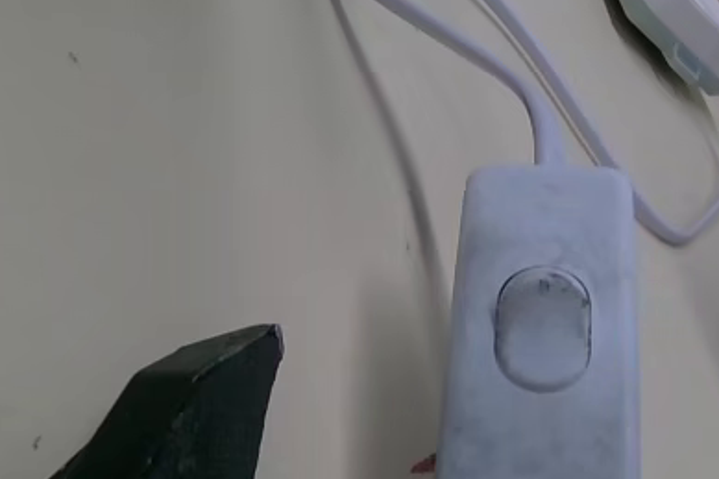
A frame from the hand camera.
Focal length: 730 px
the switch @ column 540, row 372 width (real): 0.5 in
the switch @ column 540, row 372 distance from lens: 3.8 in
